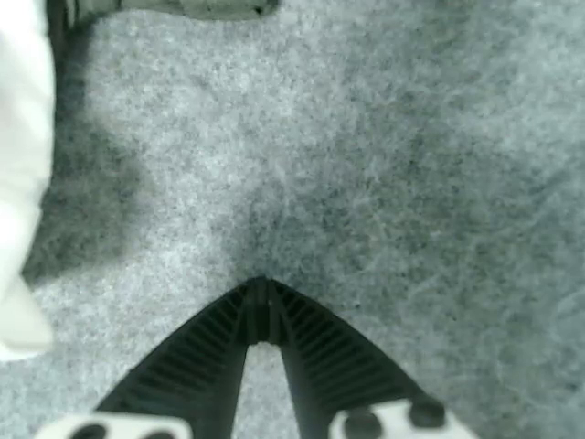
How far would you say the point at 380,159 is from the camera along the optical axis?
0.365 feet

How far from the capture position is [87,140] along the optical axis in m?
0.108

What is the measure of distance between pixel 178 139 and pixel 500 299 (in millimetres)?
101

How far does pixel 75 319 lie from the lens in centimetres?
11.8

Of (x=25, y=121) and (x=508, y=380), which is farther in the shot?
(x=508, y=380)

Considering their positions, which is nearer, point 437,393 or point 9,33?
point 9,33

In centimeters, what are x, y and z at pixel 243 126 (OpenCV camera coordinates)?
(-1.2, -2.4, 10.8)

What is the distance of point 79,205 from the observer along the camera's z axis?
0.111 metres

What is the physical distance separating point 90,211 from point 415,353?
101 millimetres

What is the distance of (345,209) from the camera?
114 millimetres

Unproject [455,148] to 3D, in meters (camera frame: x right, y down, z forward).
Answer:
(0.044, -0.019, 0.111)

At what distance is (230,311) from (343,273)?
34mm

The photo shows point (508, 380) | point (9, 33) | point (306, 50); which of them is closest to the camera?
point (9, 33)

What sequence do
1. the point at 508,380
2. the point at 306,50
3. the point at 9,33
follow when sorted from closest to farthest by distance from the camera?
the point at 9,33
the point at 306,50
the point at 508,380

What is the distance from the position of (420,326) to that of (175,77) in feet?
0.317

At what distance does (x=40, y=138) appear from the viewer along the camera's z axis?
9.6cm

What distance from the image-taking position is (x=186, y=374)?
0.085 metres

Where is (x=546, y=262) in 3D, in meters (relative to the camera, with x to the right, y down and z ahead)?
(0.073, 0.012, 0.119)

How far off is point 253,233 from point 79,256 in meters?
0.048

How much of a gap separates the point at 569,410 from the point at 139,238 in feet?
0.463

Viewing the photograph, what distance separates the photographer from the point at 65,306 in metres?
0.117

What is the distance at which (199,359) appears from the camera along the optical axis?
3.49 inches

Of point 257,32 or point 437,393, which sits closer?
point 257,32
